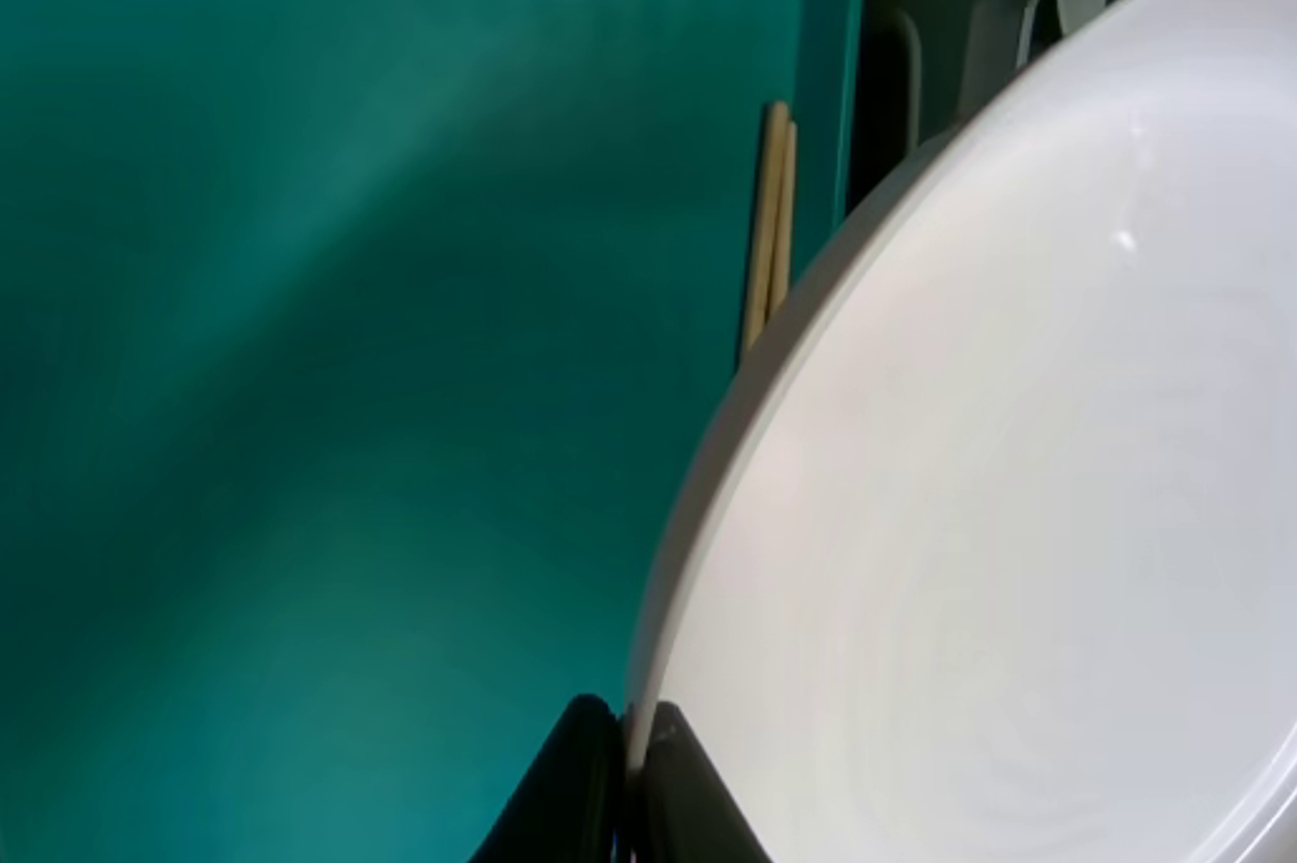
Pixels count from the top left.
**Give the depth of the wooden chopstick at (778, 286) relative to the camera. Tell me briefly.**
30.5 cm, roughly.

